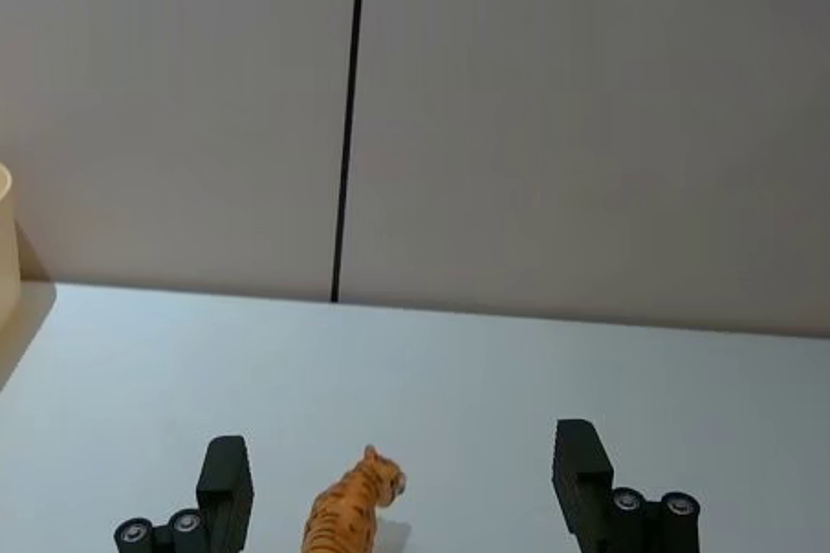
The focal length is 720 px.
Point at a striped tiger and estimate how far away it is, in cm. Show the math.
Location: (343, 539)
Edge pixels: (304, 525), (372, 547)
Span in the image = √((372 − 304)² + (547 − 525)²) = 71 px
Physical span ≈ 2.6 cm
Depth = focal length × physical span ÷ span in the image = 720 × 2.6 ÷ 71 = 26.4 cm
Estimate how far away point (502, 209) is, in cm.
43.7
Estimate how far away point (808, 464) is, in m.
0.380
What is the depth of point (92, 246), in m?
0.445
